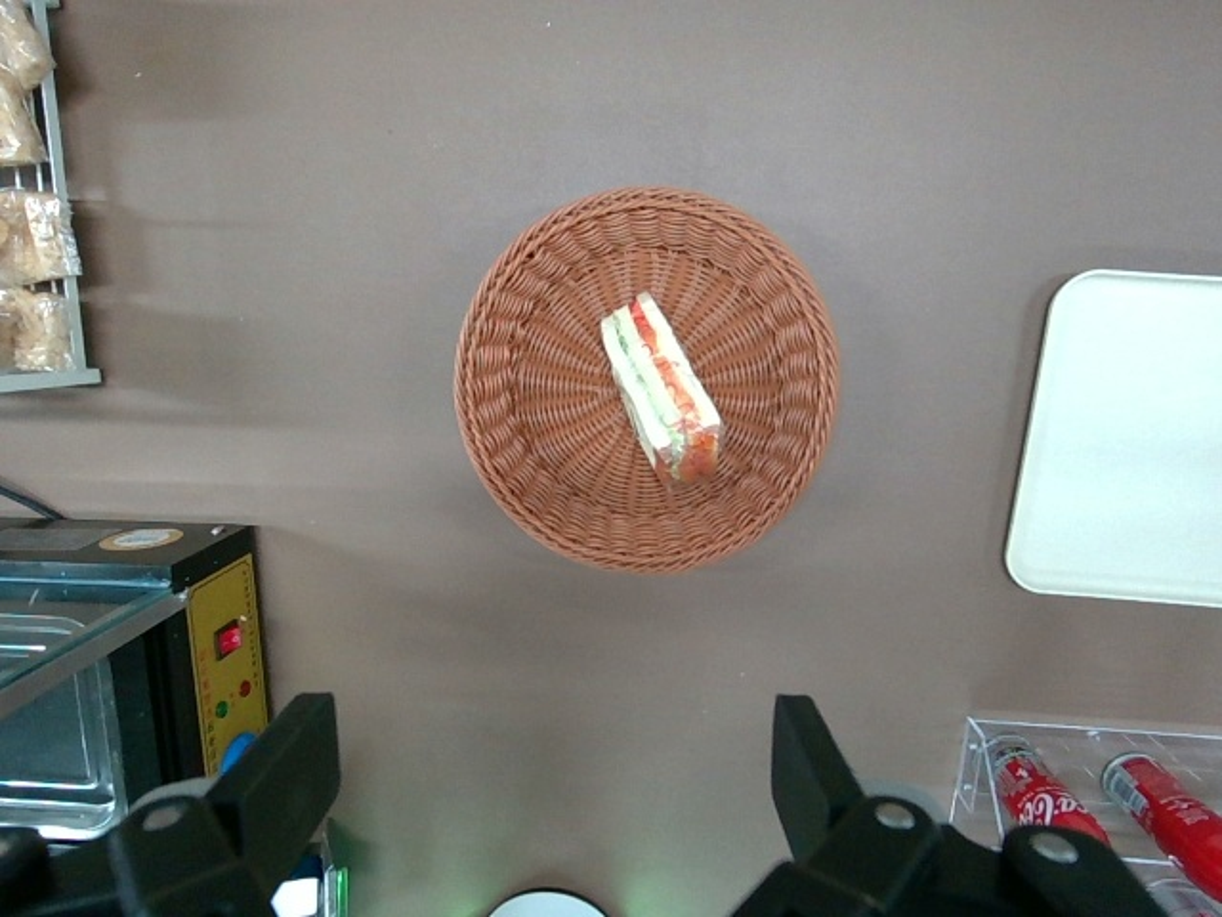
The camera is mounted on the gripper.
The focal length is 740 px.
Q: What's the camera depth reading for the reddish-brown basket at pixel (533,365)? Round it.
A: around 61 cm
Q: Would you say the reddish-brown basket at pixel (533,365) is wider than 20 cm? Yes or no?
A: yes
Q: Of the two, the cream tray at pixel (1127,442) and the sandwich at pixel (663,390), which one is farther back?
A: the cream tray
